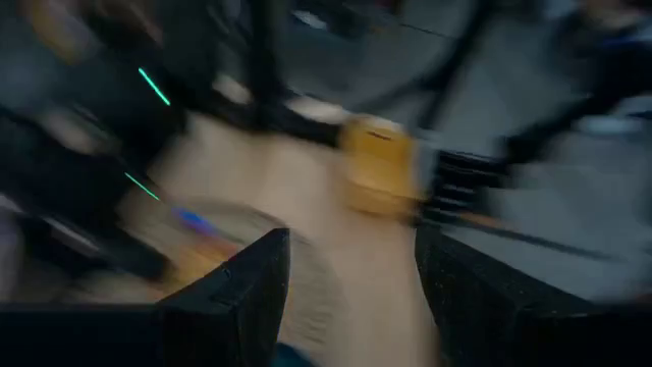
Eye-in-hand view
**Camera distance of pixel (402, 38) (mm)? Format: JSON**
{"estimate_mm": 4036}

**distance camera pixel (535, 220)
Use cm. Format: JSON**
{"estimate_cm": 214.6}

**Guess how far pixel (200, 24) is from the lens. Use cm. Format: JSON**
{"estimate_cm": 34.1}

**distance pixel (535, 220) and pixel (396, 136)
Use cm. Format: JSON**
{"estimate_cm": 187.4}

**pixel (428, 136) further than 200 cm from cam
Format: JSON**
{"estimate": false}

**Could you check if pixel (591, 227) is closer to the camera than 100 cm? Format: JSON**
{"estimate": false}

